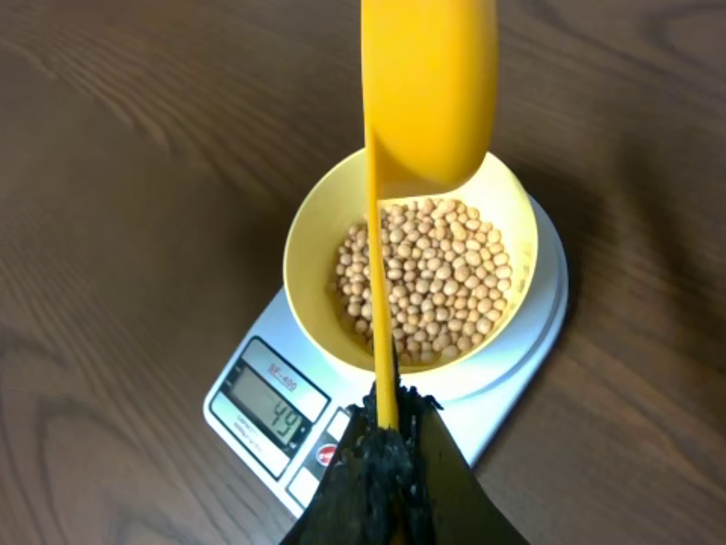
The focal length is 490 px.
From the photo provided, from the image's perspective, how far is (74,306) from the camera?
396 millimetres

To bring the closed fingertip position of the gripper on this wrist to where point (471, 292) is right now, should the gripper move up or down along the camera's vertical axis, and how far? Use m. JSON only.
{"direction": "up", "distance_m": 0.024}

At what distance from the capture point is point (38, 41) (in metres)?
0.573

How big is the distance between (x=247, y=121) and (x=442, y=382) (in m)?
0.279

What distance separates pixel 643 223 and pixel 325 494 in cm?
26.6

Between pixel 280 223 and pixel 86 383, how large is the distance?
0.184m

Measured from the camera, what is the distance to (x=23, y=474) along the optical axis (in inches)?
13.91

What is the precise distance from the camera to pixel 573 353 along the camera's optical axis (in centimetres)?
25.8

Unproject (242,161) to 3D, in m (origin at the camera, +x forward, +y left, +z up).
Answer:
(0.392, 0.095, 0.088)

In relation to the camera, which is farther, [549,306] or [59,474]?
[59,474]

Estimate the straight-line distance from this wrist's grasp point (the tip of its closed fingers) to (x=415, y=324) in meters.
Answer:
0.148

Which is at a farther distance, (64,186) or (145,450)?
(64,186)

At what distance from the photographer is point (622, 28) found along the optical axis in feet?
1.049

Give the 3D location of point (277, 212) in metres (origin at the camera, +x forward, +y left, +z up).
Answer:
(0.361, 0.062, 0.044)

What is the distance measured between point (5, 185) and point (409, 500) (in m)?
0.566

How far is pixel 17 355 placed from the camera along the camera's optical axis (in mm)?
398

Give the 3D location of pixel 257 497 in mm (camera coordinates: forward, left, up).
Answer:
(289, 61, -131)

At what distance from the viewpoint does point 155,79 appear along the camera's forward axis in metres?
0.471

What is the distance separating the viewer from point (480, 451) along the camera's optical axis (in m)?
0.240

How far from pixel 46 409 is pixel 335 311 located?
0.860ft

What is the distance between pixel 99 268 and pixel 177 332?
10.6 cm

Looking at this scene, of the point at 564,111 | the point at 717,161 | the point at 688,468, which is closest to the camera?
the point at 688,468

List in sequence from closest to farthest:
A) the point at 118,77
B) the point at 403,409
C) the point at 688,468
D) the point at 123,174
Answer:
1. the point at 403,409
2. the point at 688,468
3. the point at 123,174
4. the point at 118,77

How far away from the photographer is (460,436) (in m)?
0.241

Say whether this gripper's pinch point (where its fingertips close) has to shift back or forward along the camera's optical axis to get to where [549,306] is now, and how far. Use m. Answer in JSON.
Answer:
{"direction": "forward", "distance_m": 0.142}

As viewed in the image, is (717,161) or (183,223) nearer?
(717,161)

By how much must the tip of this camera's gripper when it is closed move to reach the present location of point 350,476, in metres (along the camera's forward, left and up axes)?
(-0.023, 0.005, 0.005)
